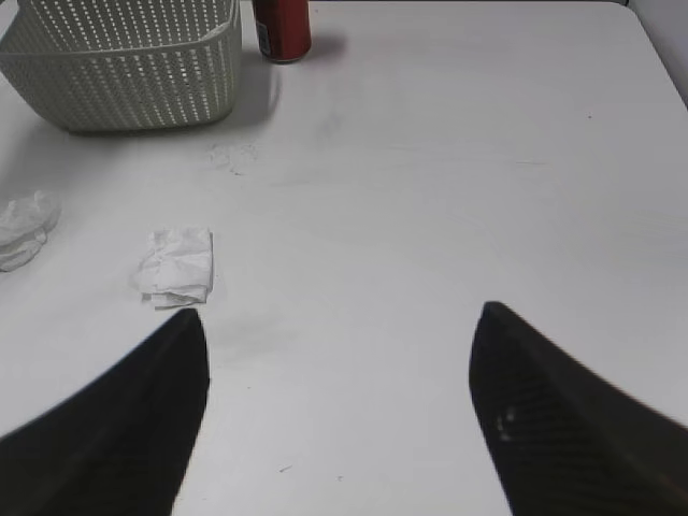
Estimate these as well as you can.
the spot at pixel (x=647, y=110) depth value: 484 millimeters
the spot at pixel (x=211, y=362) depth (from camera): 339 millimeters
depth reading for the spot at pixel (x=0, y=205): 438 millimeters
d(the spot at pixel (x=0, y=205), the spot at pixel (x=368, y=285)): 313 millimeters
